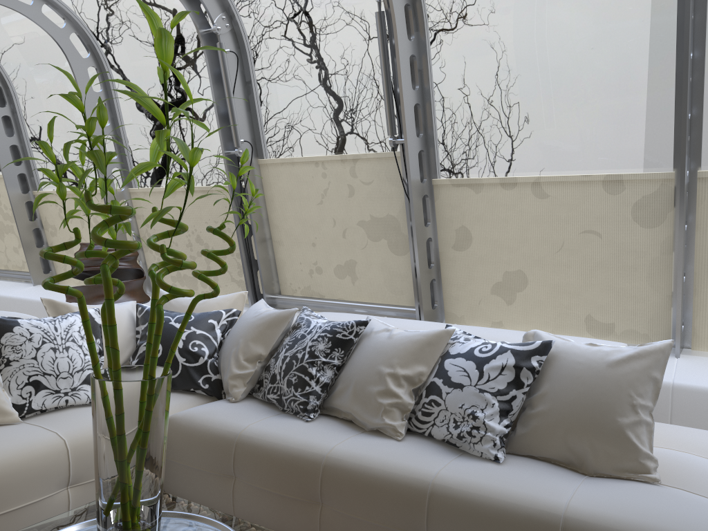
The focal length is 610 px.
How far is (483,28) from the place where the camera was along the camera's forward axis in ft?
12.1

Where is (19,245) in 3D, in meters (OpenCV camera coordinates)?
(-3.80, -0.23, 6.96)

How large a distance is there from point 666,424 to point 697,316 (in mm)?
886

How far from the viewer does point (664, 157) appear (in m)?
3.39

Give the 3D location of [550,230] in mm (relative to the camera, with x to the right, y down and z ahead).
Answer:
(1209, -215, 3768)

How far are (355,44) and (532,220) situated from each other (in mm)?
1676

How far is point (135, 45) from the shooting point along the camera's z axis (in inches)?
202

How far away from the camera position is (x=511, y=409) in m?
2.43

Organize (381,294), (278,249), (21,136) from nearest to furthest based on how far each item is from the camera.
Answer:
1. (381,294)
2. (278,249)
3. (21,136)

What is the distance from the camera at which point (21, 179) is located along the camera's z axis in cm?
650

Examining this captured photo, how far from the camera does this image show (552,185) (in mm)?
3679

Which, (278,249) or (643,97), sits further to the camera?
(278,249)

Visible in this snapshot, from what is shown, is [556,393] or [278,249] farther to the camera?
[278,249]

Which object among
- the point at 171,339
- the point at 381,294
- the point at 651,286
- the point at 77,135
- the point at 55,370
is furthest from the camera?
the point at 77,135

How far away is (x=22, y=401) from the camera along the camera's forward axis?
2705 millimetres

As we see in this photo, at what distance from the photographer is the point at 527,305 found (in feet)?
13.1

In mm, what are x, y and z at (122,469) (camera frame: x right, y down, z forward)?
(-576, 509, 1527)

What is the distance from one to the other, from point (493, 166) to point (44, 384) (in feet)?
9.20

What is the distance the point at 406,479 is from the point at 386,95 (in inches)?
95.5

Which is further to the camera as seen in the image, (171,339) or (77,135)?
(77,135)

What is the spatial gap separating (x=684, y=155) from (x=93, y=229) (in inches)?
111

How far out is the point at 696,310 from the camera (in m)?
3.48

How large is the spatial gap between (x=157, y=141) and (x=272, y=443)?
4.78ft
